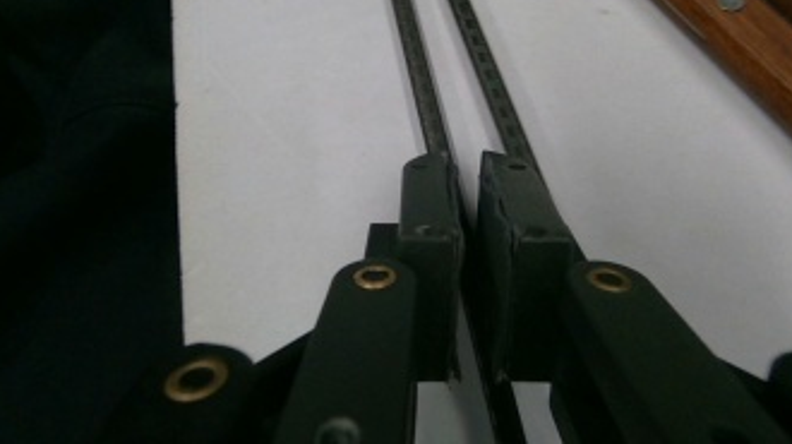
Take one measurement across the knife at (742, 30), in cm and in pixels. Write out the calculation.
Real size ≈ 1.5 cm
Endpoints: (717, 58), (766, 6)
Size in pixels = √((766 − 717)² + (58 − 6)²) = 71 px
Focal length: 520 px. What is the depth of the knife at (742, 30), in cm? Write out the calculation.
Depth = focal length × real size / size in pixels = 520 × 1.5 / 71 = 11.0 cm
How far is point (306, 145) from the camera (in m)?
0.12
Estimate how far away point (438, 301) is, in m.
0.07
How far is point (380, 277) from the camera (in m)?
0.07
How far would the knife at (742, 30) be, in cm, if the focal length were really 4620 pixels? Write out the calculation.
Depth = focal length × real size / size in pixels = 4620 × 1.5 / 71 = 97.6 cm
